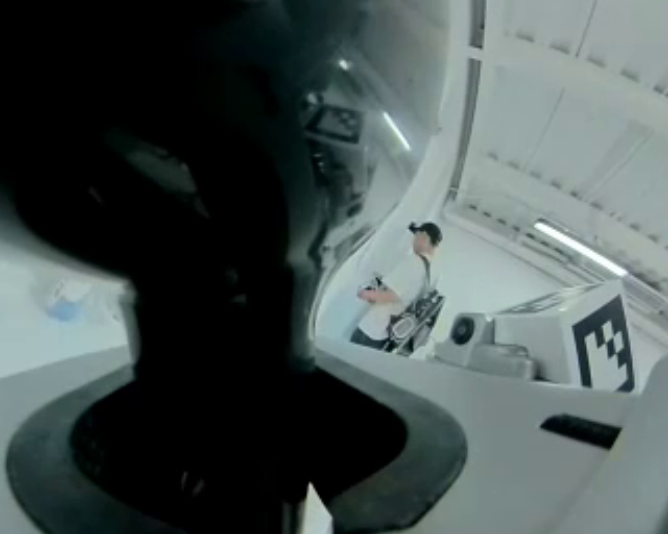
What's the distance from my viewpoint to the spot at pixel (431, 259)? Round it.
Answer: The depth is 2.3 meters.
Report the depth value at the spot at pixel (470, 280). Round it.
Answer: Depth: 4.4 meters.
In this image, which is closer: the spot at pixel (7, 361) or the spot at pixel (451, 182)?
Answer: The spot at pixel (7, 361).
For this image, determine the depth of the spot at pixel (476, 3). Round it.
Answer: Looks like 1.6 meters.
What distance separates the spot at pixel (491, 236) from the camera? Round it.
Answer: That's 4.5 meters.
